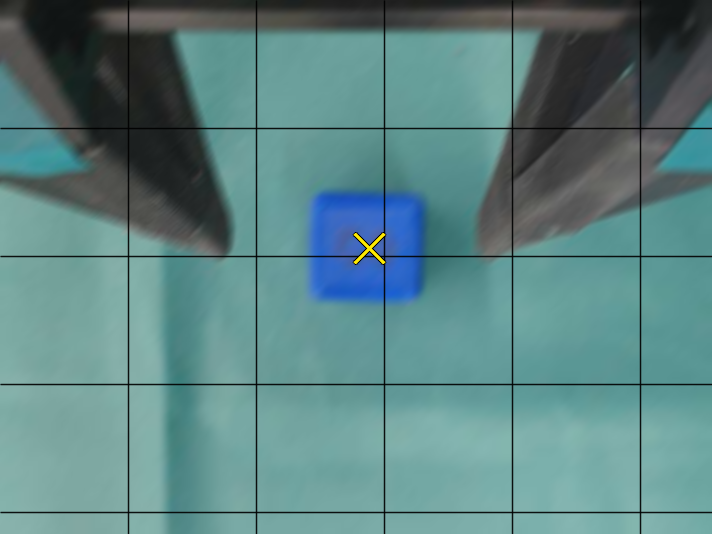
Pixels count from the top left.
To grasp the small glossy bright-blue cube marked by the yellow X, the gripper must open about 4 centimetres.
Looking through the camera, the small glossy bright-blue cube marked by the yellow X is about 25 centimetres away.
